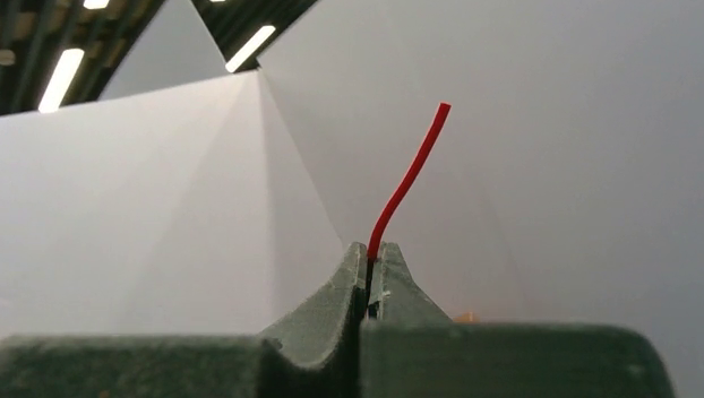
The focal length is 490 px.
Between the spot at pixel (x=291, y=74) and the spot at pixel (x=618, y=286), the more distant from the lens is the spot at pixel (x=291, y=74).
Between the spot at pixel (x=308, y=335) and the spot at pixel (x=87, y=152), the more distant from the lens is the spot at pixel (x=87, y=152).
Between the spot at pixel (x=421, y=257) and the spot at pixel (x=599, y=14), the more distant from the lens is the spot at pixel (x=421, y=257).
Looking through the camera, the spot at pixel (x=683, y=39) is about 589 millimeters away.
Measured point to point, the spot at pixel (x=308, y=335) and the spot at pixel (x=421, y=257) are 970 millimeters apart.
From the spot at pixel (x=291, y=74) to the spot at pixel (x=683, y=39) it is 769 millimeters.
